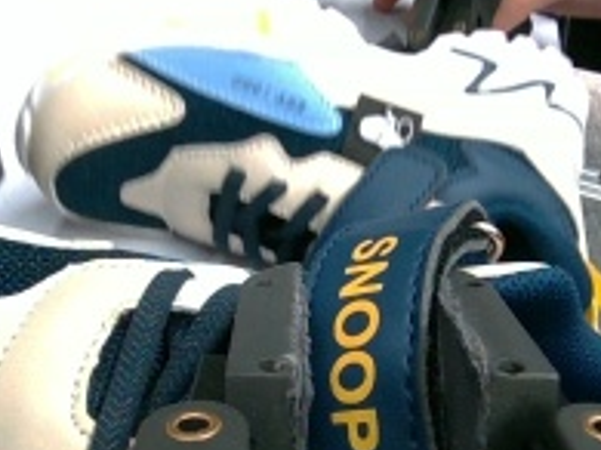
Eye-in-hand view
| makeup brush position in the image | no makeup brush in view |
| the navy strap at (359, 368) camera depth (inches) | 3.4 |
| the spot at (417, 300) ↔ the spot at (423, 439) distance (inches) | 0.7 |
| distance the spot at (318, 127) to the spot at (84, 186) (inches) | 3.3 |
